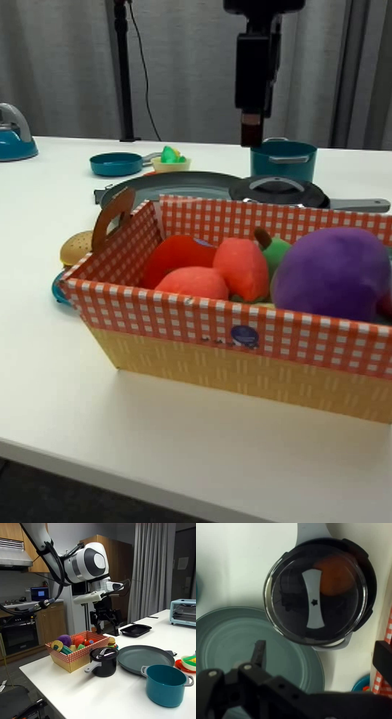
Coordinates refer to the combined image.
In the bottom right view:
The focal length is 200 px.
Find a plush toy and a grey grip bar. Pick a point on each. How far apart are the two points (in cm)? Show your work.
Plush toy: at (336, 575), depth ≈ 21.0 cm
Grey grip bar: at (313, 602), depth ≈ 21.6 cm
Gap in the image plane ≈ 3.5 cm
Depth gap = 21.6 − 21.0 = 0.6 cm
Distance = √(gap in the image plane² + depth gap²) = √(3.5² + 0.6²) = 3.6 cm
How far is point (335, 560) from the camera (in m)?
0.206
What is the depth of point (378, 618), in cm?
30.3
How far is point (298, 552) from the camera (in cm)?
21.0
